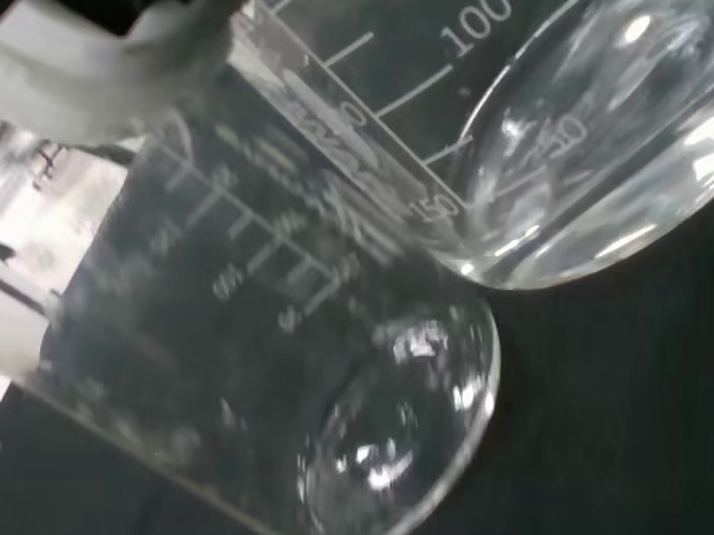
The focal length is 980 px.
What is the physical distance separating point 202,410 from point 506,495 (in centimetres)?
5.4

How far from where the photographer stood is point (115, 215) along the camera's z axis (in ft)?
0.523

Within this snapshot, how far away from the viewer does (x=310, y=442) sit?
0.188 metres

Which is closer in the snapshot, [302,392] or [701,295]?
[701,295]

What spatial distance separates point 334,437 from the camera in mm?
191

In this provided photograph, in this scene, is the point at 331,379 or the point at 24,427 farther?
the point at 24,427

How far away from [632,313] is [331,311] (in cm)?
5.6

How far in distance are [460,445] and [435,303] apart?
0.103 feet

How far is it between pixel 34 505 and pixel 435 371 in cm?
21.4

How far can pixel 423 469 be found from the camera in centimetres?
18.1

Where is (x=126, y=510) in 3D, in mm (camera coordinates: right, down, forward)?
(-66, 70, 282)

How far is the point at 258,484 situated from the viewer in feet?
0.592

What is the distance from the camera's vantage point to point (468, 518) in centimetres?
16.7

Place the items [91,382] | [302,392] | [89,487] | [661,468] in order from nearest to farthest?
1. [661,468]
2. [91,382]
3. [302,392]
4. [89,487]

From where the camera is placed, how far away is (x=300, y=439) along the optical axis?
186mm

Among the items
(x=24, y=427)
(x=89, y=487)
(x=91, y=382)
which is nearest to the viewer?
(x=91, y=382)

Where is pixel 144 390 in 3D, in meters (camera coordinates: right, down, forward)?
(-0.036, 0.021, 0.167)

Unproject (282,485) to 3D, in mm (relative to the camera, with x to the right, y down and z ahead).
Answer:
(-14, 41, 184)

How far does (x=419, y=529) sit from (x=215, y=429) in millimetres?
40

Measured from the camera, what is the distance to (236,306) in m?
0.177

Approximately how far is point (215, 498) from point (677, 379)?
82mm

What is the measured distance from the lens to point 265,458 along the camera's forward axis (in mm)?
181

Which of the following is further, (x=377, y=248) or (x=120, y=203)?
(x=377, y=248)
